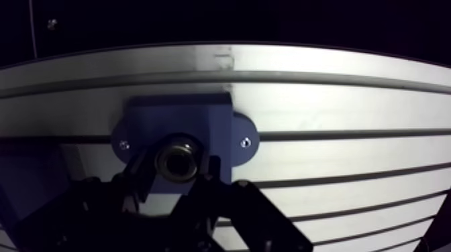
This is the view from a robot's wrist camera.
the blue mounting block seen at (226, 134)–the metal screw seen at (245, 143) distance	29 millimeters
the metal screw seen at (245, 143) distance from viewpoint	201 millimeters
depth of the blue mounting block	178 millimeters
